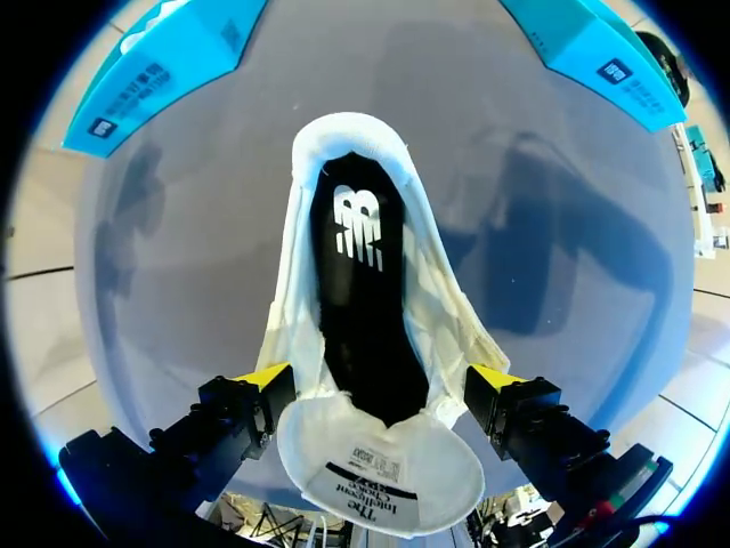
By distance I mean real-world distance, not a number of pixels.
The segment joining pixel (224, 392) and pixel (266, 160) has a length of 200 millimeters.
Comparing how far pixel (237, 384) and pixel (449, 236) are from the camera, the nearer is pixel (237, 384).
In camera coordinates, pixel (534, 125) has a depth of 180 millimeters.
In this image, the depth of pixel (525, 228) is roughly 194 millimeters.
